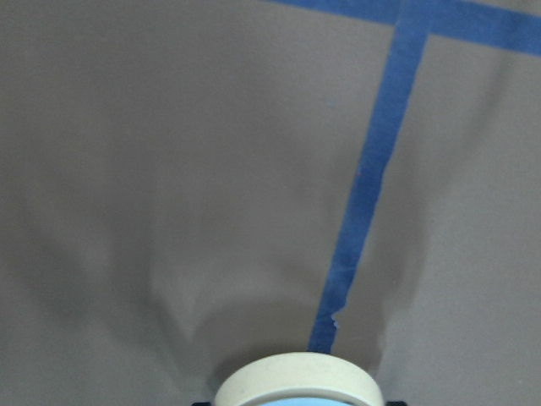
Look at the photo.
the spot at pixel x=365, y=113 camera depth: 5 inches.
measured depth of the spot at pixel x=90, y=268: 5 inches.
the spot at pixel x=440, y=315 range from camera: 6 inches.
depth of the spot at pixel x=114, y=46: 4 inches.
real distance the spot at pixel x=365, y=113 to the spot at pixel x=114, y=46: 3 inches.
real distance the spot at pixel x=90, y=268 to the spot at pixel x=440, y=315: 5 inches.
